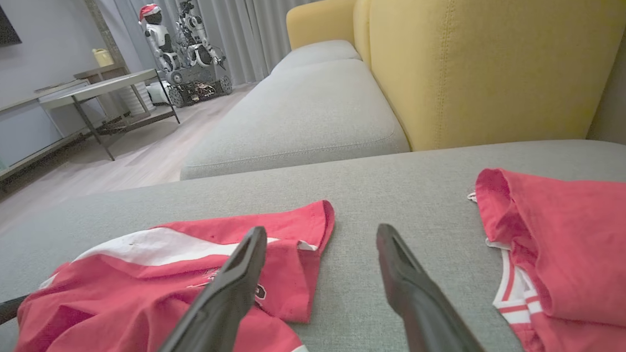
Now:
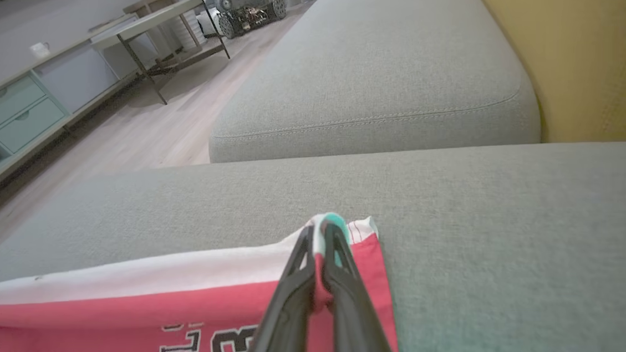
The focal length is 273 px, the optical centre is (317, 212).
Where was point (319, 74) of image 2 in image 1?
[269, 125]
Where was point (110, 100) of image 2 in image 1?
[47, 157]
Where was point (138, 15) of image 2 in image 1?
[90, 81]
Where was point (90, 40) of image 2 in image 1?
[37, 99]
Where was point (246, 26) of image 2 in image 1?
[195, 98]
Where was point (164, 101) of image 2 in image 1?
[111, 157]
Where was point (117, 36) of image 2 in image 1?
[72, 97]
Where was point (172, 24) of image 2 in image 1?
[121, 92]
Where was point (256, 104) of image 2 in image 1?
[222, 143]
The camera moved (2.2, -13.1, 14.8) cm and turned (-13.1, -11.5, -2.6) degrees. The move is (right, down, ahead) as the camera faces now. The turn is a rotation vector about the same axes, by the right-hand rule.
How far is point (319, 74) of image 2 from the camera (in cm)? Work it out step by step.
Match in image 1: (269, 125)
Lens distortion: small
Corrected for the turn = (269, 125) rotated by (13.1, 11.5, 2.6) degrees = (328, 50)
Disparity in y = 50 - 74 = -24 px
Pixels from centre = 50 - 212 = -162 px
Depth = (focal length * move down - pixels from centre * move ahead) / disparity = (273 * (-13.1) - (-162) * 14.8) / (-24) = (-3576.3 - (-2397.6)) / (-24) = -1178.7 / (-24) = 49.1 cm
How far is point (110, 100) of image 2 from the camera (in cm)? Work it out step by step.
Match in image 1: (47, 157)
Lens distortion: too large to triangulate
Depth by eye ~ 244.1 cm
